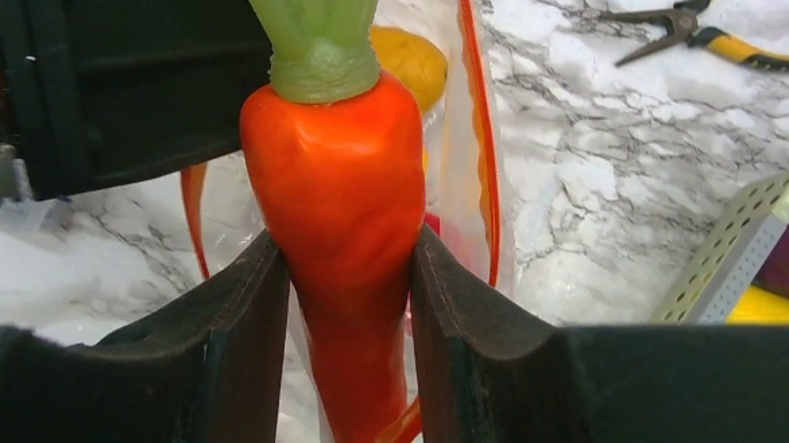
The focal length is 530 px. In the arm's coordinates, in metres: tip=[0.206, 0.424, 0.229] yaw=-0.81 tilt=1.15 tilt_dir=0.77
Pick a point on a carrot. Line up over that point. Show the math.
Carrot: at (337, 178)
Spot straight below the gripper: (352, 237)
Offset right in the image ≈ 0.000 m
Offset up in the image ≈ 0.004 m
Image right, in the arm's axes = (cos(yaw), sin(yaw)) = (cos(-0.81), sin(-0.81)) = (0.689, -0.724)
Image up, in the arm's axes = (-sin(yaw), cos(yaw)) = (0.724, 0.689)
Move = offset right × image right + offset up × image up = 0.000 × (0.689, -0.724) + 0.004 × (0.724, 0.689) = (0.003, 0.003) m
Target = tip + move = (0.206, 0.424) + (0.003, 0.003) = (0.209, 0.427) m
Length of the move = √(0.003² + 0.003²) = 0.004 m
Lined up already (within 0.02 m)? 0.004 < 0.02, so yes
